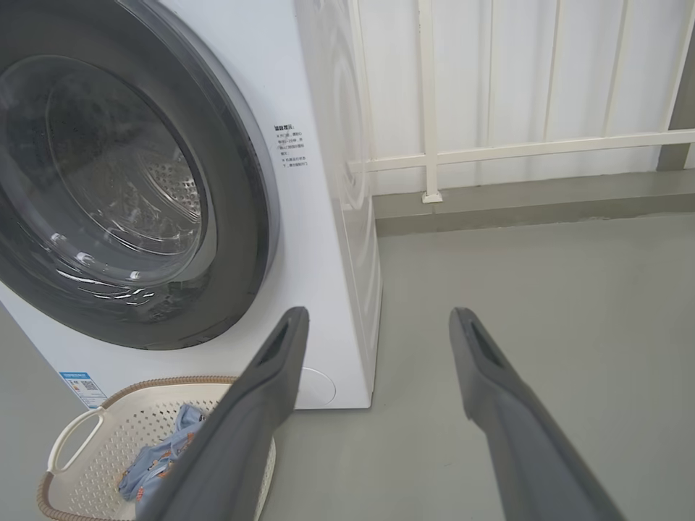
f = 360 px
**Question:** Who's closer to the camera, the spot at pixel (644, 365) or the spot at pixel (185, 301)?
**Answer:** spot at pixel (185, 301)

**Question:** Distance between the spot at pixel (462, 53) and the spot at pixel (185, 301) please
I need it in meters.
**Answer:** 1.08

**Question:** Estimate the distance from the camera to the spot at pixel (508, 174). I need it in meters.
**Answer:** 1.31

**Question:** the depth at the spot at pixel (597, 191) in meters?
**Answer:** 1.15

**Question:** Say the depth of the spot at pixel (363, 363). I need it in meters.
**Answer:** 0.59

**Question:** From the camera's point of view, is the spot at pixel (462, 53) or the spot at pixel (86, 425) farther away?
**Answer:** spot at pixel (462, 53)

